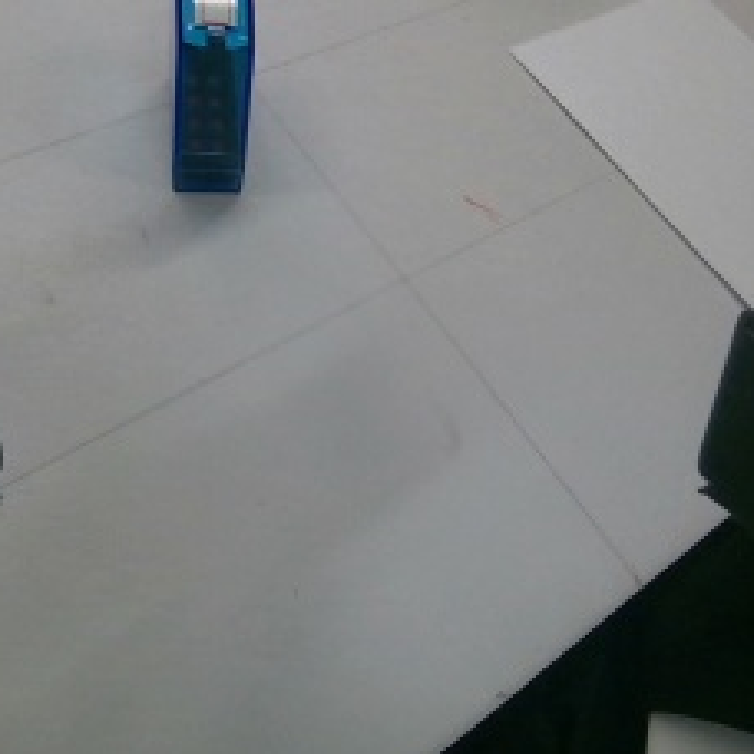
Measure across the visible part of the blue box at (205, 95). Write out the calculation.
Physical span ≈ 1.9 cm
Opposite edges: (177, 94), (249, 97)
Span in the image = √((249 − 177)² + (97 − 94)²) = 72 px
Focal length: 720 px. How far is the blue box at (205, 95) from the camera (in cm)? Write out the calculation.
Distance = focal length × physical span / span in the image = 720 × 1.9 / 72 = 19.0 cm
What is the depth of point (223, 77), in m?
0.18
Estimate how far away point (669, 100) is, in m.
0.27
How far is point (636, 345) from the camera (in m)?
0.22
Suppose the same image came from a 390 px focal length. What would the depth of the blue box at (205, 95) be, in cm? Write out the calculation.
Distance = focal length × physical span / span in the image = 390 × 1.9 / 72 = 10.3 cm
